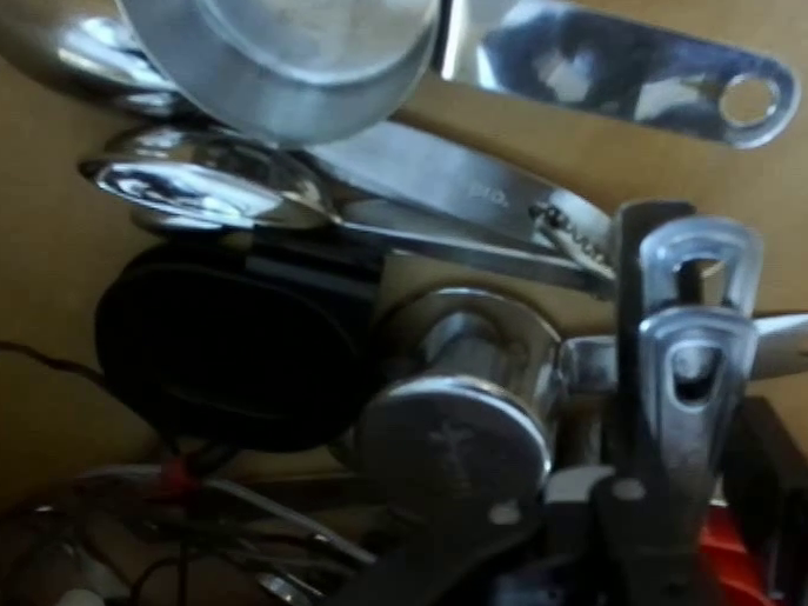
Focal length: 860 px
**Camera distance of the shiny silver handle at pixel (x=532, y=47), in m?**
Around 0.146 metres

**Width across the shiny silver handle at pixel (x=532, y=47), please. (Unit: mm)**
Around 16 millimetres

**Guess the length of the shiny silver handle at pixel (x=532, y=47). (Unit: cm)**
Around 6.1 centimetres

